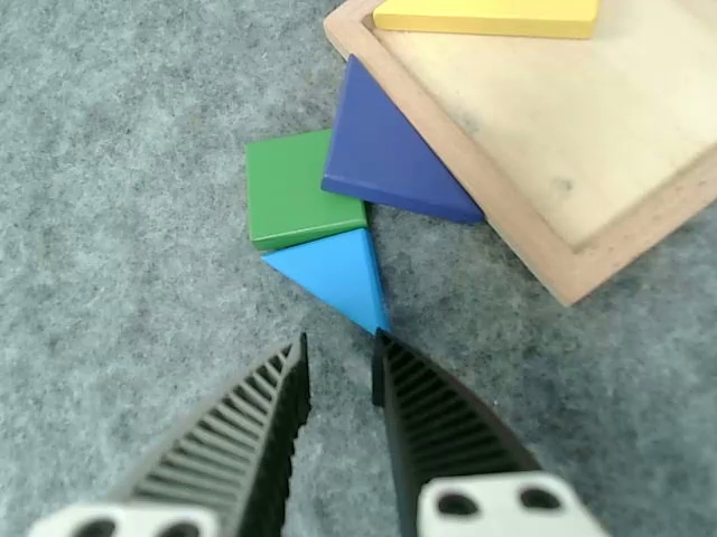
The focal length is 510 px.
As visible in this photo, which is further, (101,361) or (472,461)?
(101,361)

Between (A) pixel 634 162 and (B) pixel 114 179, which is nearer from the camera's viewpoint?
(A) pixel 634 162

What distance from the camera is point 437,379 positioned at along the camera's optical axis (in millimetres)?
101

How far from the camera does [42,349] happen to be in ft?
0.539

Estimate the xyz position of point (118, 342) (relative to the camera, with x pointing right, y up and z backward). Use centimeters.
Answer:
(-7.0, -2.4, -15.8)

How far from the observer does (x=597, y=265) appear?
0.125 meters

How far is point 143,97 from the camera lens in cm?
18.8

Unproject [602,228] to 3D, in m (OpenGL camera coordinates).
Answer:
(0.066, 0.009, -0.132)

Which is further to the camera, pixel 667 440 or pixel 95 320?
pixel 95 320

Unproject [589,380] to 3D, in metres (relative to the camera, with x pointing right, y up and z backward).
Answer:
(0.061, -0.029, -0.127)

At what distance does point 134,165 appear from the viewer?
7.03 inches

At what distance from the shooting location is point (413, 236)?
5.65 inches

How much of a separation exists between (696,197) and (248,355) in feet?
0.406

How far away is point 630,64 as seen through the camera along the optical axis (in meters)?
0.139

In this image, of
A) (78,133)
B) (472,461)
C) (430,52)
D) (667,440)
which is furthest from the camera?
(78,133)

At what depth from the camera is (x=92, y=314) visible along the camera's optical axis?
163 mm

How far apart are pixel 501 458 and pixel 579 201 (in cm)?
8.1

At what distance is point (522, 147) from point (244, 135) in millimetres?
89

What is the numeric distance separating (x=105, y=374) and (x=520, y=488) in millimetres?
130

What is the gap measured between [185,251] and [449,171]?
0.281ft

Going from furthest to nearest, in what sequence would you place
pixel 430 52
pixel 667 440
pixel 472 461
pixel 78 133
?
pixel 78 133 > pixel 430 52 > pixel 667 440 > pixel 472 461

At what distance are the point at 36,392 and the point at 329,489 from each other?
0.099m

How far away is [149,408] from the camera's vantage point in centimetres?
15.0
